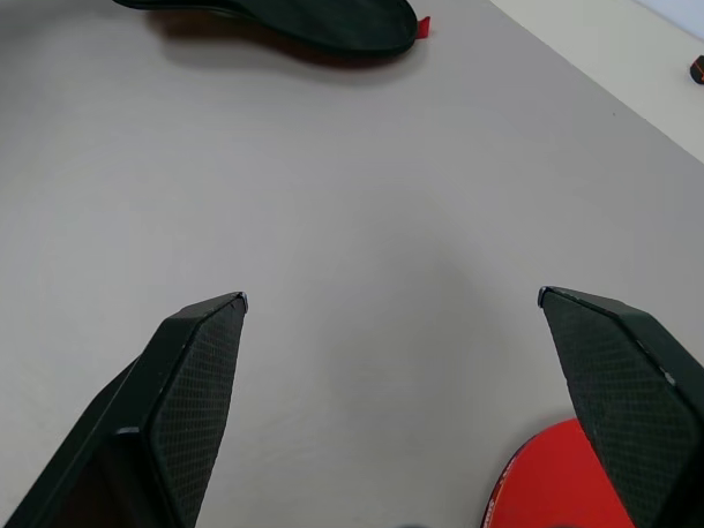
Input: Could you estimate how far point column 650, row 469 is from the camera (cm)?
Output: Around 6.7 centimeters.
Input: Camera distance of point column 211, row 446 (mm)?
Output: Around 80 millimeters.
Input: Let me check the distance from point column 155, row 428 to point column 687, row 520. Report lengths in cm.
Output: Around 7.4 centimeters.
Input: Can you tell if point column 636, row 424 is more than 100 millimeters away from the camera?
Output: Nope.
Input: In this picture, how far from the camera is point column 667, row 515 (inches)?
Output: Around 2.6 inches.
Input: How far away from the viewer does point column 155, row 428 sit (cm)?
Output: Around 5.9 centimeters.
